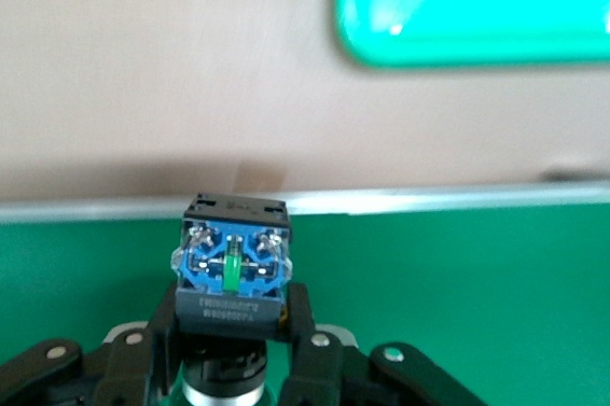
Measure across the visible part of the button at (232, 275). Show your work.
Real size: about 1.2 cm
Opposite edges: (232, 253), (232, 291)
Apparent size = 291 - 253 = 38 px
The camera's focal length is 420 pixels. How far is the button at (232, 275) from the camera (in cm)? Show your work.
Distance from the camera = focal length * real size / apparent size = 420 * 1.2 / 38 = 13.3 cm
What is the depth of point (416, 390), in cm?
9.5
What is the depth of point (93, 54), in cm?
25.2
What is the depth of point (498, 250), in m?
0.204
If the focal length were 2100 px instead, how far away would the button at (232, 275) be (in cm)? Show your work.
Distance from the camera = focal length * real size / apparent size = 2100 * 1.2 / 38 = 66.3 cm
